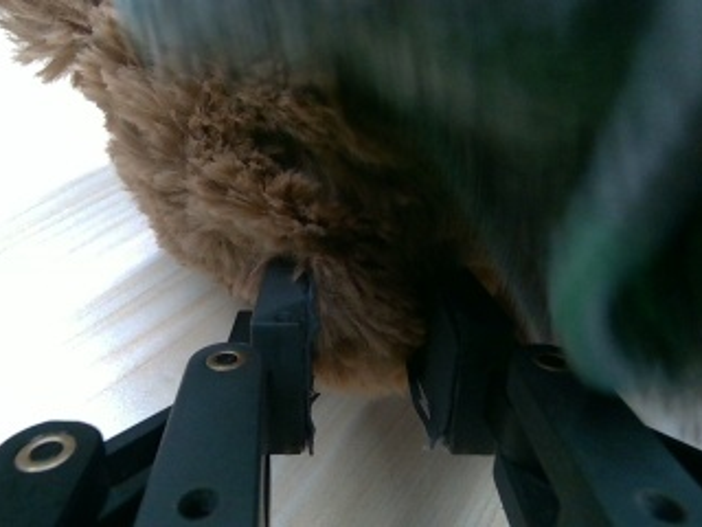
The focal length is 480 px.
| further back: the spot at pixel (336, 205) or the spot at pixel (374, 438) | the spot at pixel (374, 438) |
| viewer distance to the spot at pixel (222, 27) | 8 cm |
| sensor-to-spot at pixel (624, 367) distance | 7 cm |
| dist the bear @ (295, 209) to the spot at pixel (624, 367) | 6 cm |
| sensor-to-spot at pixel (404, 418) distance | 13 cm |
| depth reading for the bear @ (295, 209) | 9 cm |
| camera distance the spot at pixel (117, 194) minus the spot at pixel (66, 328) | 4 cm |
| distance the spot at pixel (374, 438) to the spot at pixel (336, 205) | 7 cm |
